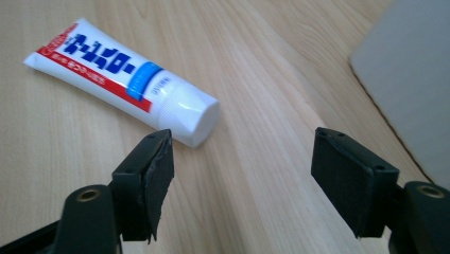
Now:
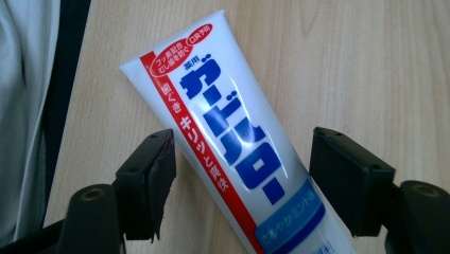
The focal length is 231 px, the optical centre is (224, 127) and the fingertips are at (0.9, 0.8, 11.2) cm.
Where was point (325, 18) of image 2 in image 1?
[152, 6]
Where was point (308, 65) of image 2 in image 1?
[151, 30]
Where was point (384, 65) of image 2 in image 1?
[199, 20]
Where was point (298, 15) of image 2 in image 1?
[135, 8]
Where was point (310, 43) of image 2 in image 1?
[149, 20]
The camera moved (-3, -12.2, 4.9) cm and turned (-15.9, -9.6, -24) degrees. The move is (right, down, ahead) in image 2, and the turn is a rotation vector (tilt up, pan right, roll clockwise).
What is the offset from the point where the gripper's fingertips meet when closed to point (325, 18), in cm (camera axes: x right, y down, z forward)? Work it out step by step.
Same point in image 1: (152, 6)
Lens distortion: small
Without the rotation = (152, 6) rotated by (15.9, 9.6, 24) degrees = (261, -103)
Shift in y = -103 - 18 = -121 px
Pixels from centre = -103 - 127 = -230 px
Depth = (focal length * move down - pixels from centre * move ahead) / shift = (231 * (-12.2) - (-230) * 4.9) / (-121) = (-2818.2 - (-1127)) / (-121) = -1691.2 / (-121) = 14.0 cm
Right of the camera = (x - centre x) * depth / focal length = (325 - 224) * 14.0 / 231 = 6.1 cm
Down from the camera = (y - centre y) * depth / focal length = (18 - 127) * 14.0 / 231 = -6.6 cm
Offset = (right, down, depth) - fingertips = (6.1, -6.6, 14.0) - (0.9, 0.8, 11.2) = (5.2, -7.4, 2.8) cm
Between the fingers? no
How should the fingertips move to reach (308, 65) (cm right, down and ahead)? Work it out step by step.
Same point in image 1: (151, 30)
Lens distortion: small
Without the rotation = (151, 30) rotated by (15.9, 9.6, 24) degrees = (248, -71)
Shift in y = -71 - 65 = -136 px
Pixels from centre = -71 - 127 = -198 px
Depth = (focal length * move down - pixels from centre * move ahead) / shift = (231 * (-12.2) - (-198) * 4.9) / (-136) = (-2818.2 - (-970.2)) / (-136) = -1848 / (-136) = 13.6 cm
Right of the camera = (x - centre x) * depth / focal length = (308 - 224) * 13.6 / 231 = 4.9 cm
Down from the camera = (y - centre y) * depth / focal length = (65 - 127) * 13.6 / 231 = -3.7 cm
Offset = (right, down, depth) - fingertips = (4.9, -3.7, 13.6) - (0.9, 0.8, 11.2) = (4.0, -4.5, 2.4) cm
Between the fingers? no
